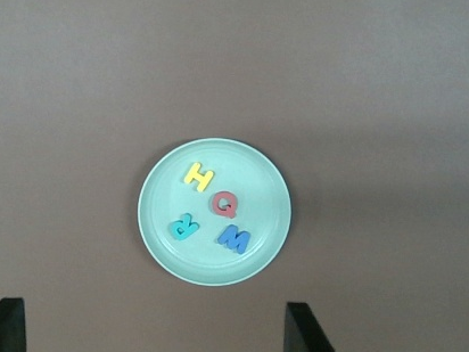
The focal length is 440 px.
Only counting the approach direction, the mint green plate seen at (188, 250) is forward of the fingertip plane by 432 mm.
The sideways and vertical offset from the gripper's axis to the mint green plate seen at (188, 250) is 16 mm right and 102 mm down.
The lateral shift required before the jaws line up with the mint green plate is 16 mm right.
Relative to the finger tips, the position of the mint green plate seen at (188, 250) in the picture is higher.
